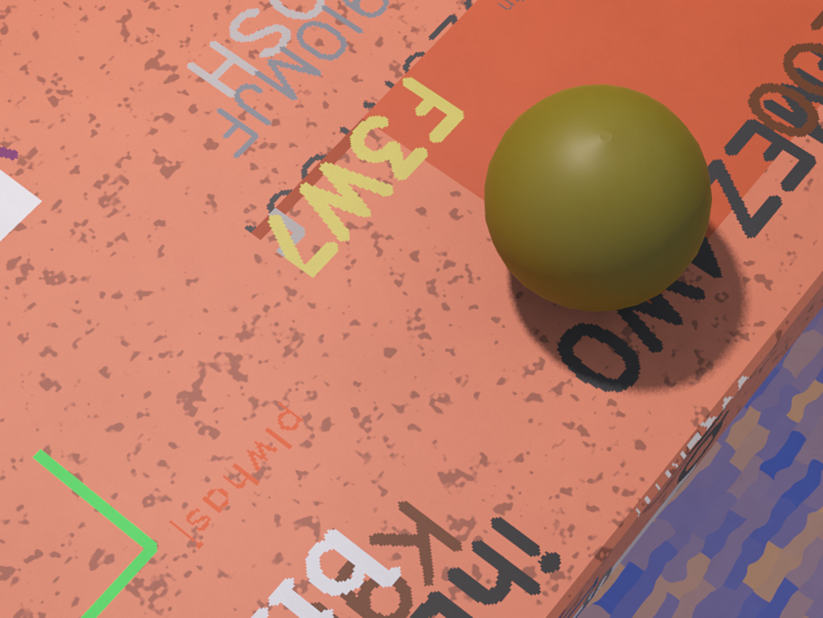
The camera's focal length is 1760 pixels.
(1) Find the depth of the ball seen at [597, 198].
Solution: 41.4 cm
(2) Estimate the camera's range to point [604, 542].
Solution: 43.0 cm
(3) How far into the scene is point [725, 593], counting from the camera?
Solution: 115.1 cm
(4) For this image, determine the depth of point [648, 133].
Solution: 42.0 cm
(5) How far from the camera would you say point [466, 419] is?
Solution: 44.6 cm
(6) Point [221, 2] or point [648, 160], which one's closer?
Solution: Point [648, 160]
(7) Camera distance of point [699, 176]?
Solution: 42.6 cm
